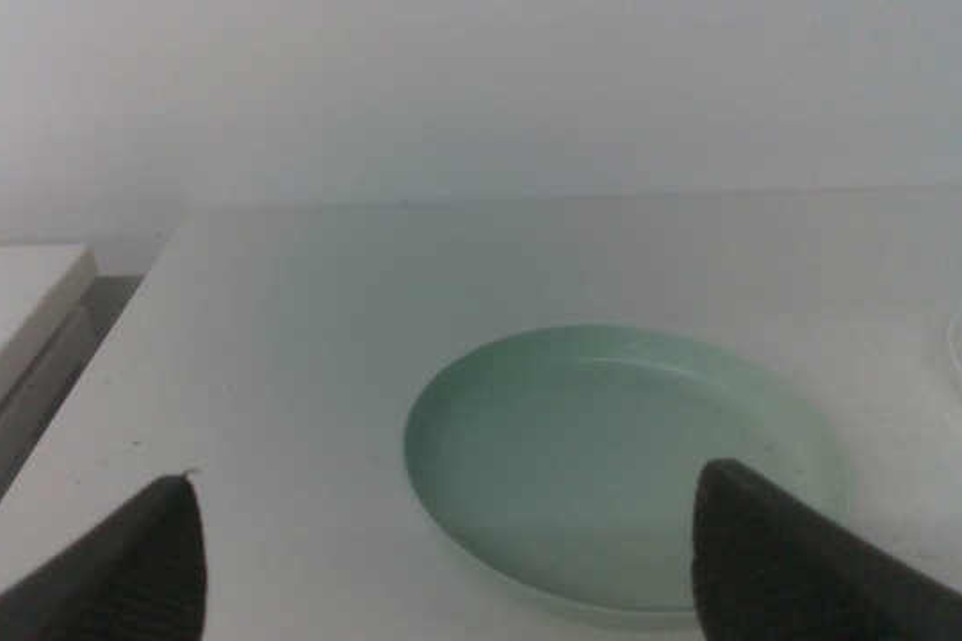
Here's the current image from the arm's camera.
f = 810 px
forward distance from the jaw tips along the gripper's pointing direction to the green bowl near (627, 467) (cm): 22.0
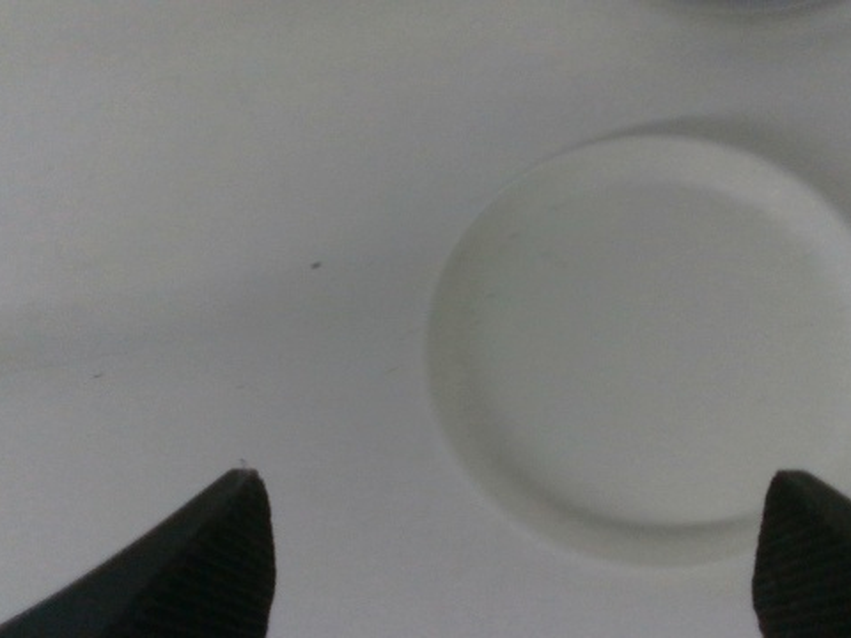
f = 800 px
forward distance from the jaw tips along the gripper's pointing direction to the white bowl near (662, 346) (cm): 21.5
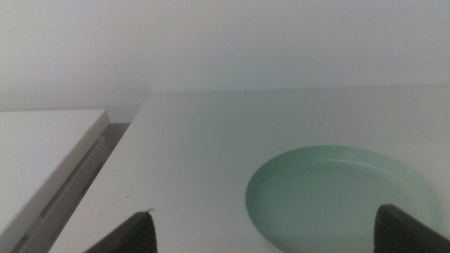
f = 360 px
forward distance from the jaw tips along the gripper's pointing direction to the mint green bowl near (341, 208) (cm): 22.1
